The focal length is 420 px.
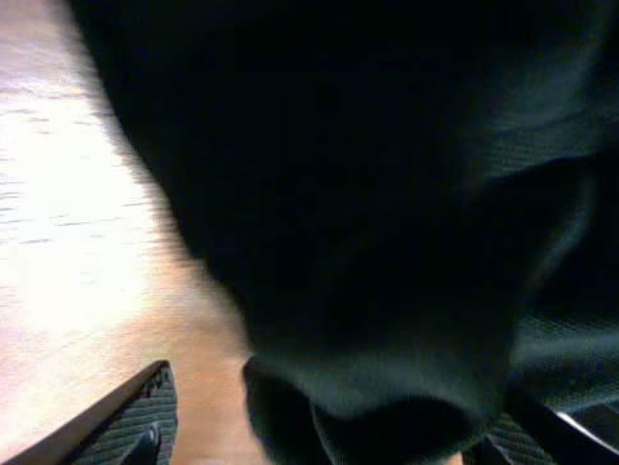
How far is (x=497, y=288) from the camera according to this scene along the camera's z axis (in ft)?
0.290

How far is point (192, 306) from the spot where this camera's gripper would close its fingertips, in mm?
44

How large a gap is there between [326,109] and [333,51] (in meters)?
0.010

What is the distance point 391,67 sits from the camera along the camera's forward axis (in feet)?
0.220

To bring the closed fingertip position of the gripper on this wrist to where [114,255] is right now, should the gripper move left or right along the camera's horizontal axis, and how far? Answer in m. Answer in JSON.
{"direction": "left", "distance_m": 0.049}

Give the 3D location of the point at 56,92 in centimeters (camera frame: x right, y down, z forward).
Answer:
(-4.2, -2.3, 7.0)

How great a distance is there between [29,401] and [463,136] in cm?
20.4

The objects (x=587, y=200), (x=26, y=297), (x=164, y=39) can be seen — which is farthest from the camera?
(x=26, y=297)

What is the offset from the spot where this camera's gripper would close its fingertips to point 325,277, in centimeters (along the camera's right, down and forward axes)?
(0.2, -2.4, 0.0)

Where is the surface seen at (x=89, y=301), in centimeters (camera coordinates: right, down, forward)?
(-6.2, 1.9, 11.9)

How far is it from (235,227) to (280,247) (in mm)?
11

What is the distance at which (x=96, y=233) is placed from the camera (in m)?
0.096

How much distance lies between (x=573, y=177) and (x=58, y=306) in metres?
0.135

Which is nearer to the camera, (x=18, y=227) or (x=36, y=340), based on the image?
(x=18, y=227)

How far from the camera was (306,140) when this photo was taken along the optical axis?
77mm

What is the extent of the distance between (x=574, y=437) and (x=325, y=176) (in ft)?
0.192

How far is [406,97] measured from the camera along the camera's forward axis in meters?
0.070

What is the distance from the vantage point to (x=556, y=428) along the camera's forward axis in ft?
0.202

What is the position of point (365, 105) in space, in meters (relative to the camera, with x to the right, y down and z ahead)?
(0.010, -0.022, 0.072)

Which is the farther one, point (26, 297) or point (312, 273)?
point (26, 297)

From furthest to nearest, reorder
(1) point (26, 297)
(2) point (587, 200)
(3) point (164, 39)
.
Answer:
(1) point (26, 297) > (2) point (587, 200) > (3) point (164, 39)

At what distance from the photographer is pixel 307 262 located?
0.095 metres

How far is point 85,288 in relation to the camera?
0.373 feet

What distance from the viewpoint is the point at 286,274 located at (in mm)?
97

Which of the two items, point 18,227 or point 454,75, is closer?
point 454,75

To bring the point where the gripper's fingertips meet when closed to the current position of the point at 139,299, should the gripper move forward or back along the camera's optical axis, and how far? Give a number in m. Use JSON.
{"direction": "forward", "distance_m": 0.022}

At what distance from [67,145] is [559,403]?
0.136 meters
